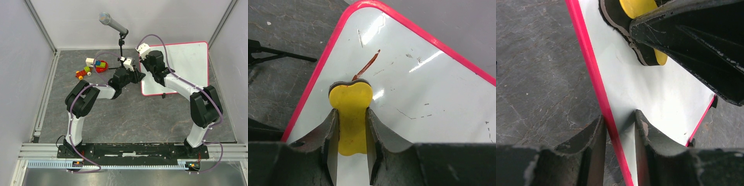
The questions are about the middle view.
The vector from the whiteboard located at 431,89 to the yellow eraser located at 351,103 has a length of 3.3 inches.
The whiteboard located at 431,89 and the short red marker stroke located at 367,65 differ in depth, and the closer of them is the short red marker stroke.
The nearer to the camera, of the spot at 288,116 and the yellow eraser located at 351,103, is the yellow eraser located at 351,103.
The distance from the camera to the spot at 344,97 comes out to 5.2 inches.
Looking at the spot at 415,97 and the spot at 265,82, the one further back is the spot at 265,82.
